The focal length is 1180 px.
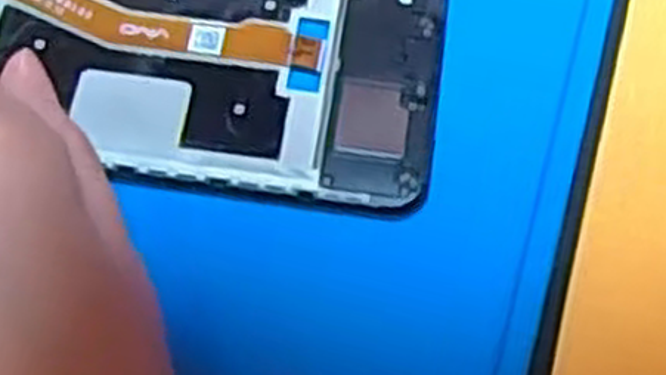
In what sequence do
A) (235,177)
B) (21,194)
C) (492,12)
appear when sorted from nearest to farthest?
(21,194) → (235,177) → (492,12)

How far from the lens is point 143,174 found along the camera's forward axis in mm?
238

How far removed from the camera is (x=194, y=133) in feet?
0.805

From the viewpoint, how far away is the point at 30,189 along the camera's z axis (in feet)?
0.581

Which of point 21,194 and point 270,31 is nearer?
point 21,194

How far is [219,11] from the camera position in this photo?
10.31 inches

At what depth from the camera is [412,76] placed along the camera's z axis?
24.9 cm

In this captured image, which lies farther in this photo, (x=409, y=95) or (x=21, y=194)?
(x=409, y=95)

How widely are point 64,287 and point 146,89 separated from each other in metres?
0.082

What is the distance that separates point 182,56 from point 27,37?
0.034 m

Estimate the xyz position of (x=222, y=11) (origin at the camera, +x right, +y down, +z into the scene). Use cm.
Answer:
(-2.5, -3.9, 26.2)

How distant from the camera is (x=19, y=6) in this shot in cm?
25.9

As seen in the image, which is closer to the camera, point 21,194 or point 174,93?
point 21,194

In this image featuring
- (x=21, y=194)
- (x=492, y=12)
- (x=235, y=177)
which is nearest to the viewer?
(x=21, y=194)

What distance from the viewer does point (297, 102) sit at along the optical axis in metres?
0.249

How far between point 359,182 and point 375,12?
0.142 feet

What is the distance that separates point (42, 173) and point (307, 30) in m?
0.095

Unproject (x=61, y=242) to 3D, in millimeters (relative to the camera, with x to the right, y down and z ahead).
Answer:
(-41, 8, 178)

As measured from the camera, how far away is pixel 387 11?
0.259 meters

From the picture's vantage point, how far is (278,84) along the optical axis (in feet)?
0.829

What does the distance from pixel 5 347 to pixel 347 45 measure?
11.3 cm

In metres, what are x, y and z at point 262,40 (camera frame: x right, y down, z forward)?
(-0.016, -0.032, 0.258)
